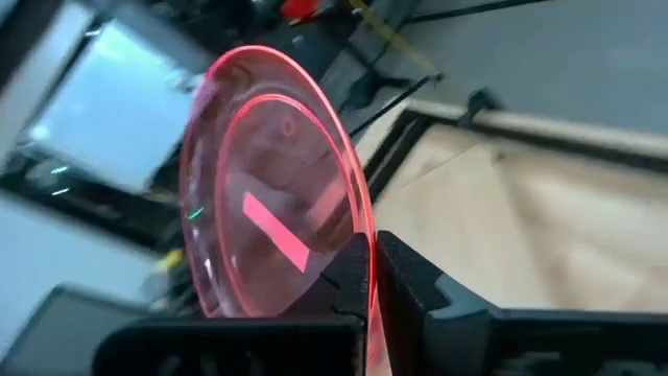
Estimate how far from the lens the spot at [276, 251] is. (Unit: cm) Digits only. 16.5
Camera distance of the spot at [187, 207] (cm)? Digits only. 20.1
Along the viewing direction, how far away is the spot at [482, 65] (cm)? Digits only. 204.2
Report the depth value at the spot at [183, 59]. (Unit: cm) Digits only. 262.1
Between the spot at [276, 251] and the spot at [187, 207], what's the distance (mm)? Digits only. 72
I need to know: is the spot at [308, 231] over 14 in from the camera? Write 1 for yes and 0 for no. 0
